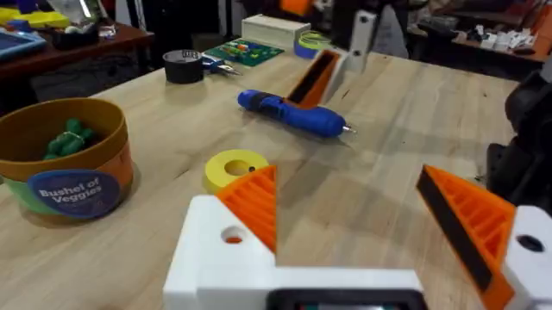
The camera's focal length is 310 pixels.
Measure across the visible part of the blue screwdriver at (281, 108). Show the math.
Real span ~ 22.2 cm
Edge pixels: (239, 94), (354, 132)
Apparent span = sqrt((354 - 239)**2 + (132 - 94)**2) = 121 px
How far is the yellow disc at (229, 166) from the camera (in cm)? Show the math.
Real span ~ 8.6 cm
Edge pixels: (203, 180), (255, 153)
Apparent span = sqrt((255 - 203)**2 + (180 - 153)**2) = 59 px
Depth = focal length * real span / apparent span = 310 * 8.6 / 59 = 45.2 cm
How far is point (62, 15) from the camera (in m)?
1.410
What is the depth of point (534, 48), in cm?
162.3
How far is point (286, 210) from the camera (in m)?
0.393
